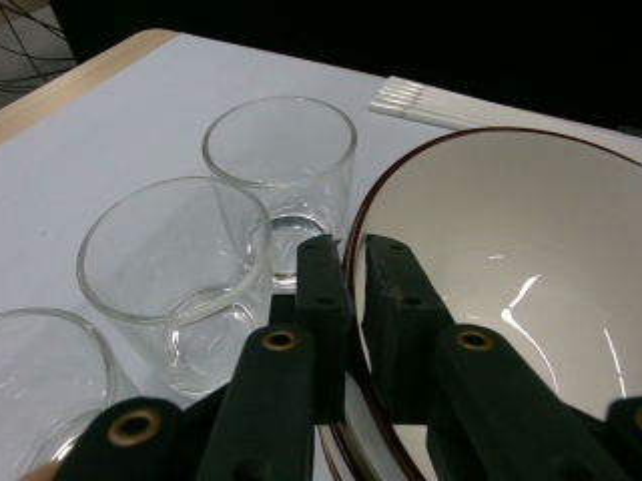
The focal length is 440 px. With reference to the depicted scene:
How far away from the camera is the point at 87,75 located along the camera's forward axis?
475 millimetres

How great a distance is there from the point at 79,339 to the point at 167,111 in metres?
0.281

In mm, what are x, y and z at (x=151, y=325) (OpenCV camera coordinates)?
(-56, 28, 144)

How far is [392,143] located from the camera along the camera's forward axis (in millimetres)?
343

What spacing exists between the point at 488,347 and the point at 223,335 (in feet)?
0.410

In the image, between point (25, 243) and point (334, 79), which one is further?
point (334, 79)

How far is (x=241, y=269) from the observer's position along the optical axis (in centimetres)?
23.8

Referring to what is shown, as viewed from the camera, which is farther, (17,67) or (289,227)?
(17,67)

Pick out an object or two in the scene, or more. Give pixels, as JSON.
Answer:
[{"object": "top bowl", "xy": [534, 301]}]

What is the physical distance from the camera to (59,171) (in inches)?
13.06

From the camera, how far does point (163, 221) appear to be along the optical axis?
0.194 meters

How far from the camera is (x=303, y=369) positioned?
6.3cm

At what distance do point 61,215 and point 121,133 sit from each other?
9.8cm

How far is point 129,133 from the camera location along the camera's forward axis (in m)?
0.363

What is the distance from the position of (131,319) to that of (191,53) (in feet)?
1.286

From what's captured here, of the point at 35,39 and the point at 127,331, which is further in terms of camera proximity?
the point at 35,39

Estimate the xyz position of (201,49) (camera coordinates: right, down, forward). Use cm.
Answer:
(-12.7, -20.4, 46.0)

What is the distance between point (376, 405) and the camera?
0.072m
